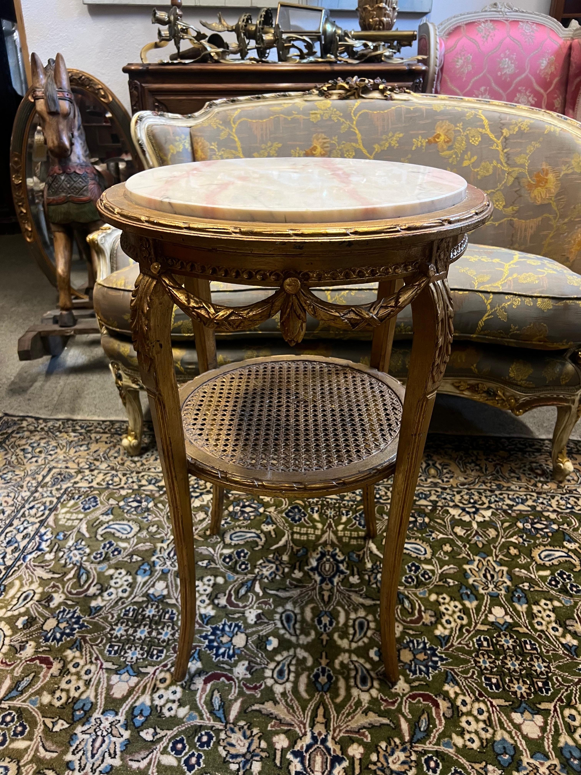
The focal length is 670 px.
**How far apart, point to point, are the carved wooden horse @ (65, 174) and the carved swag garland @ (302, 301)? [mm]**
Roughly 1485 mm

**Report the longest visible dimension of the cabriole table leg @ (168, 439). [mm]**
Roughly 590 mm

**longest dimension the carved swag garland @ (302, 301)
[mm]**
Roughly 412 mm

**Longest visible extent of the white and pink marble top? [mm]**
Roughly 455 mm

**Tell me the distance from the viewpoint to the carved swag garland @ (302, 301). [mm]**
Roughly 843 mm

